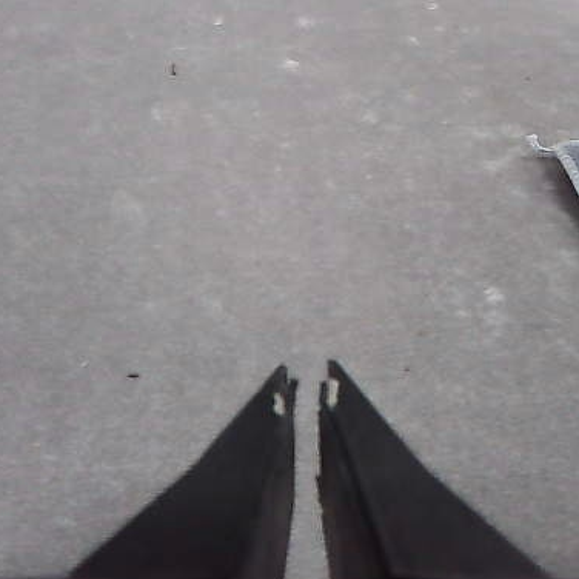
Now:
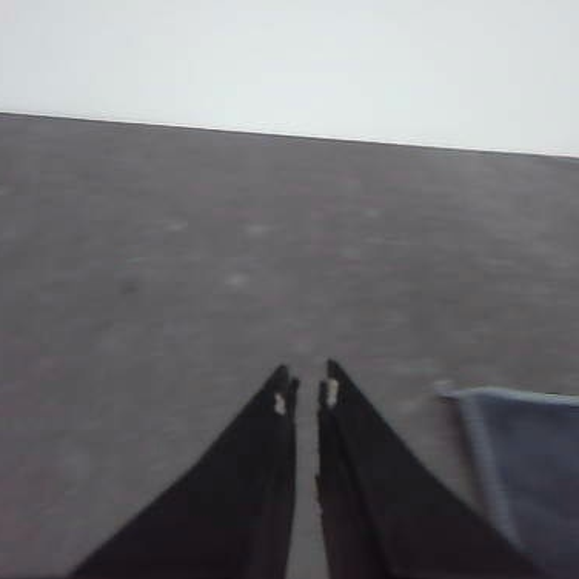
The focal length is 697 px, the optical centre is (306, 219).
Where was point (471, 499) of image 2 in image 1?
[575, 241]
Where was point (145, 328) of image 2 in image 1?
[194, 103]
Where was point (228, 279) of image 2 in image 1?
[280, 62]
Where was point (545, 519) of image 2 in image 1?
out of view
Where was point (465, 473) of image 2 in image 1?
[565, 220]
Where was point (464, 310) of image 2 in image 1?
[547, 84]
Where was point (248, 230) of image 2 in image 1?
[298, 22]
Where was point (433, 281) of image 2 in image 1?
[509, 60]
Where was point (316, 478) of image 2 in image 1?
on the gripper
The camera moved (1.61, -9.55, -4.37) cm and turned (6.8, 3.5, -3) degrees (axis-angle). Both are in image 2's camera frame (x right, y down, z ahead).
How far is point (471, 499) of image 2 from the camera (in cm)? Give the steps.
Same point in image 1: (575, 241)
Lens distortion: small
Without the rotation = (575, 241) rotated by (-6.8, -3.5, 3) degrees = (526, 336)
Disparity in y = 336 - 499 = -163 px
Pixels from centre = 336 - 219 = 117 px
Depth = (focal length * move down - pixels from centre * move ahead) / disparity = (697 * (-9.55) - 117 * (-4.37)) / (-163) = (-6656.35 - (-511.29)) / (-163) = -6145.06 / (-163) = 37.7 cm
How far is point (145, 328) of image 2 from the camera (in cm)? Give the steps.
Same point in image 1: (194, 103)
Lens distortion: small
Without the rotation = (194, 103) rotated by (-6.8, -3.5, 3) degrees = (156, 179)
Disparity in y = 179 - 328 = -149 px
Pixels from centre = 179 - 219 = -40 px
Depth = (focal length * move down - pixels from centre * move ahead) / disparity = (697 * (-9.55) - (-40) * (-4.37)) / (-149) = (-6656.35 - 174.8) / (-149) = -6831.15 / (-149) = 45.8 cm
